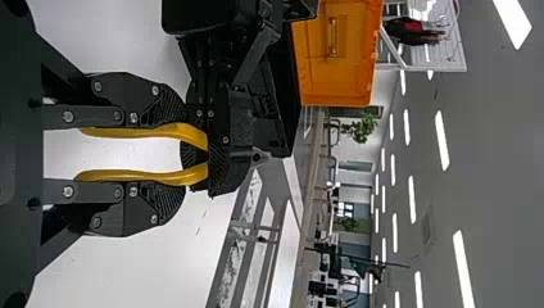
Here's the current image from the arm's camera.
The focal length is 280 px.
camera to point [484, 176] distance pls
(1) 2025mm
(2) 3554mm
2
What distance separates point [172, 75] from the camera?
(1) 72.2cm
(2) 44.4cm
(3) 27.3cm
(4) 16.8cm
2
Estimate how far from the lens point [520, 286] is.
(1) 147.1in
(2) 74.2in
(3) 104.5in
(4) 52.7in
3
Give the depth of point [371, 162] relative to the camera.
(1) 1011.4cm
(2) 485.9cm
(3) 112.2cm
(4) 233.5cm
1
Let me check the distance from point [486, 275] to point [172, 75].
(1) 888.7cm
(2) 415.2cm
2
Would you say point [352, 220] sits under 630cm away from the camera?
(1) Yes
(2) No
2
